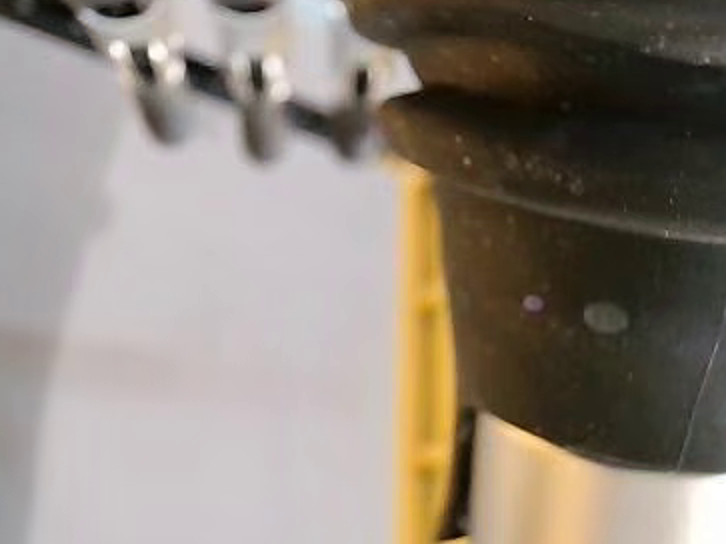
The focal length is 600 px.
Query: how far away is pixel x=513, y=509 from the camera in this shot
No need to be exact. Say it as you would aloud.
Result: Seventy-four millimetres.
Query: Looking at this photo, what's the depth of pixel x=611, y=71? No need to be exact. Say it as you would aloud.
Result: Fifty-five millimetres.
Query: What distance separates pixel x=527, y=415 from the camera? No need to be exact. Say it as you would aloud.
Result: Seventy-one millimetres.
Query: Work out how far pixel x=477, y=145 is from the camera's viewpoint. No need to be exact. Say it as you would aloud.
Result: Sixty millimetres.
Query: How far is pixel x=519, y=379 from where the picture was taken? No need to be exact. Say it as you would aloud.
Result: Seventy millimetres.
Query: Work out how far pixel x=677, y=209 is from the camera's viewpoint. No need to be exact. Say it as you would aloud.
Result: Fifty-three millimetres.
